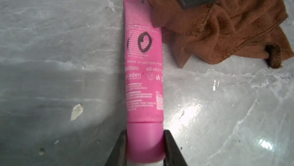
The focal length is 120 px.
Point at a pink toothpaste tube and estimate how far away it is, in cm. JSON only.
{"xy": [143, 72], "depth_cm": 10.1}
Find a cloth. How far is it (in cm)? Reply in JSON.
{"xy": [222, 30], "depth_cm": 14.5}
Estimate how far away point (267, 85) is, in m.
0.158
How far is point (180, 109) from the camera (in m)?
0.127
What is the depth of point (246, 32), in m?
0.157
